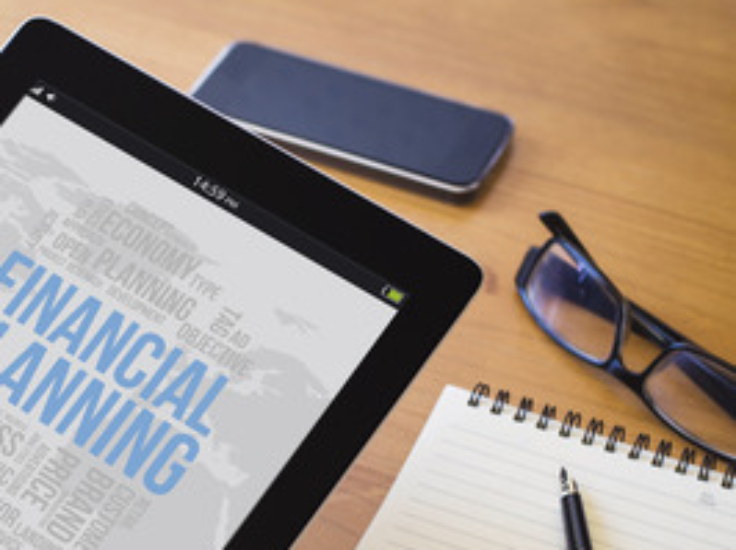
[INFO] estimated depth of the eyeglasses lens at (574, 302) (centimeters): 89.0
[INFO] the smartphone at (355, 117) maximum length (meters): 0.130
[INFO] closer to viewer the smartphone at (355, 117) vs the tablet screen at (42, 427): tablet screen
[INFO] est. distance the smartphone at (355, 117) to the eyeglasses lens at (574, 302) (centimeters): 13.6
